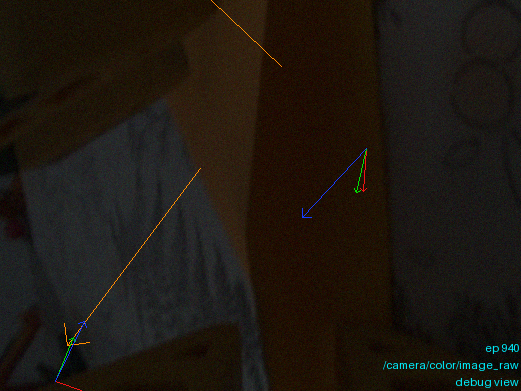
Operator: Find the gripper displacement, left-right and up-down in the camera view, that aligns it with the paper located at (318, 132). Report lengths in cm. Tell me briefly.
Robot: 0cm to the right and 4cm up.
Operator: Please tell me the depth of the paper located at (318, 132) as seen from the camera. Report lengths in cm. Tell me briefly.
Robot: Depth: 9cm.
